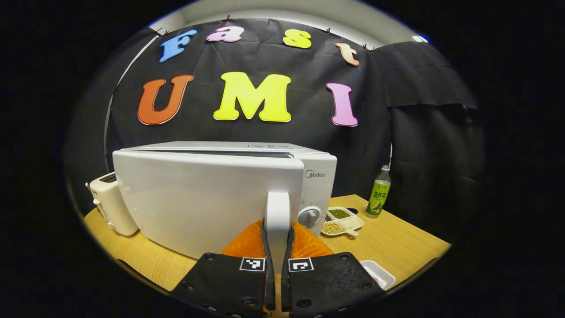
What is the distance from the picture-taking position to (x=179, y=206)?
4.54 inches

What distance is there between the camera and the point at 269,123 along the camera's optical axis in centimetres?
58.1

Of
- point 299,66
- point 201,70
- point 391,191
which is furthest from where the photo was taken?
point 391,191

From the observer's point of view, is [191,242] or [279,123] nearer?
[191,242]

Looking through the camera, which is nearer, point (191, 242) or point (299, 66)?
point (191, 242)

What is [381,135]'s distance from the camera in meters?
0.659

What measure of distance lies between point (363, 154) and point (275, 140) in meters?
0.490

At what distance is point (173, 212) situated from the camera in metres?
0.115

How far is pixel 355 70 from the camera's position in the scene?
2.068ft

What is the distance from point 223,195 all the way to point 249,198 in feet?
0.083

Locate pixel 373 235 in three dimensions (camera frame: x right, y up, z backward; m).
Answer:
(0.246, -0.226, -0.267)

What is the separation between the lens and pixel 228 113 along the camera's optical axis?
0.526 meters

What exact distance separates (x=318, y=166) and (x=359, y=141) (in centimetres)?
62.0

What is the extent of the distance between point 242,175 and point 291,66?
73.6 cm

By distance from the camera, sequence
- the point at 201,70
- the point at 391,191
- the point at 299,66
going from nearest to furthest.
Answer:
the point at 201,70, the point at 299,66, the point at 391,191

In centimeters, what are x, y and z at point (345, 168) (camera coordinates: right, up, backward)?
(33.2, -4.1, -67.6)

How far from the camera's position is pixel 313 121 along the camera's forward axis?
2.035 feet

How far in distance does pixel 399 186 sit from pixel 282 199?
89.7 centimetres

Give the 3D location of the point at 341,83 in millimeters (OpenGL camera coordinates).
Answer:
(337, 494, -631)

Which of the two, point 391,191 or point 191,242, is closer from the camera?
point 191,242

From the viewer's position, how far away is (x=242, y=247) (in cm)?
7.8

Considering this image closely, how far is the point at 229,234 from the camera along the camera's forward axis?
0.128 metres

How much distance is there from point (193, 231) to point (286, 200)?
122 mm
